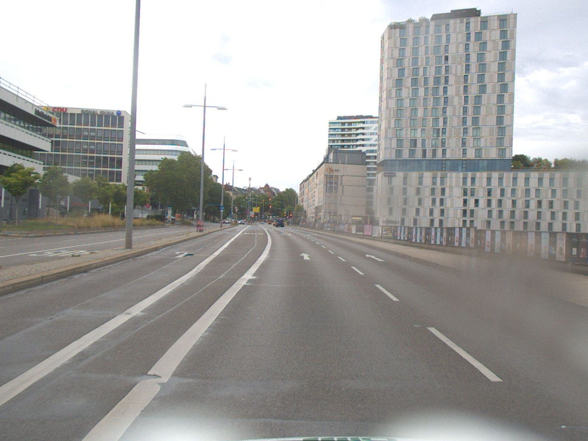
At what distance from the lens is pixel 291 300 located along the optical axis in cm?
1201

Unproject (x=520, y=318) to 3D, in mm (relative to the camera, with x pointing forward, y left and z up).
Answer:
(10157, -3937, -1621)

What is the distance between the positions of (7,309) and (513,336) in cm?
839

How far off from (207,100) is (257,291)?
5049 centimetres

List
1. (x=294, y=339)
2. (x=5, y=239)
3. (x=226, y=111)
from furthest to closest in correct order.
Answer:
(x=226, y=111) → (x=5, y=239) → (x=294, y=339)

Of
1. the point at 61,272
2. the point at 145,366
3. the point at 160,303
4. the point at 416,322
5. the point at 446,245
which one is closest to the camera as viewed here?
the point at 145,366

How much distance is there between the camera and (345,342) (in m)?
7.93

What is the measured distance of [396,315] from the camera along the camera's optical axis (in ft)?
33.7

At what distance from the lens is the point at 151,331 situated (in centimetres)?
859

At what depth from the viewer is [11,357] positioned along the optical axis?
6953 mm

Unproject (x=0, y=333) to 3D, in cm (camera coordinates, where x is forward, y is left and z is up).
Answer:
(858, 414, -152)

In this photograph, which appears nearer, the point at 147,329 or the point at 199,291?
the point at 147,329

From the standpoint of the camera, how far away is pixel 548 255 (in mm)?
19487

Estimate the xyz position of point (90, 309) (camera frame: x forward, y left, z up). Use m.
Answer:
(10.69, 3.59, -1.50)

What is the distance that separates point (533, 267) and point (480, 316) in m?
11.1

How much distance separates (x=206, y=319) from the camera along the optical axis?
9538 mm

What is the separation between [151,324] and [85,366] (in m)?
2.60

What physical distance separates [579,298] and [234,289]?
291 inches

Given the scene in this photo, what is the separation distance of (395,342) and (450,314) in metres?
3.01

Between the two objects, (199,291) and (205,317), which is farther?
(199,291)

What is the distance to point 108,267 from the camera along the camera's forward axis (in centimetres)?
1955

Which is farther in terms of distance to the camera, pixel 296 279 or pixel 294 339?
pixel 296 279

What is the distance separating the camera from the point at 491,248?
24.4 meters
